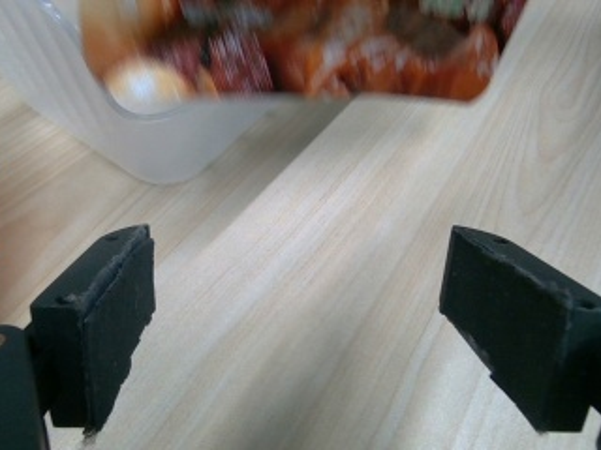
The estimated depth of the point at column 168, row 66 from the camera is five inches.
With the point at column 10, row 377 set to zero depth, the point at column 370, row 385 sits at four inches.
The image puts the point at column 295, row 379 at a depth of six inches.
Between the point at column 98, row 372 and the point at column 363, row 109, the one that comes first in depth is the point at column 98, row 372.
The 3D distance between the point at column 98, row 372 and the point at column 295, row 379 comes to four inches.
